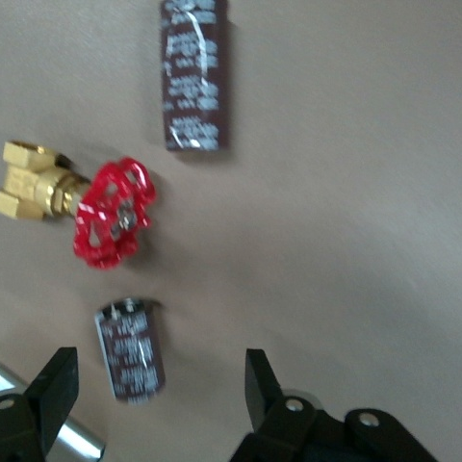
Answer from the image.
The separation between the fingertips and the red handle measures 2.9in.
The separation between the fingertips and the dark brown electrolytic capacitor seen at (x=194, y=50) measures 5.5in.
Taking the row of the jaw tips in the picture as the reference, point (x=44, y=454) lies below it.
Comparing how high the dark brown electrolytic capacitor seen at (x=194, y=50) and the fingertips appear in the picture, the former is higher.
